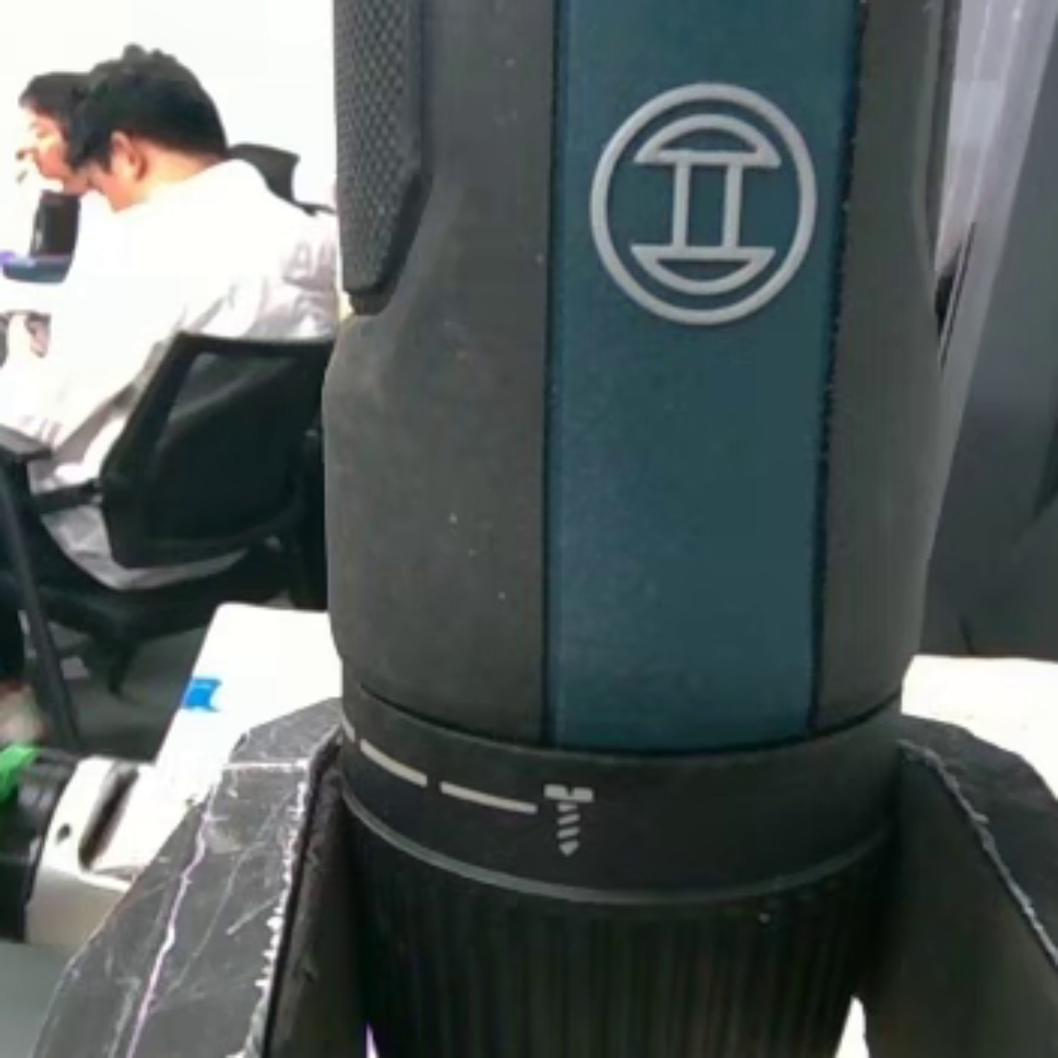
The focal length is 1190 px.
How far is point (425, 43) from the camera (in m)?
0.064
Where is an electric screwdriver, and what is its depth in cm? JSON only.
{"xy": [632, 455], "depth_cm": 6.5}
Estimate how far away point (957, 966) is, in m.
0.072
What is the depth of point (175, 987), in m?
0.062
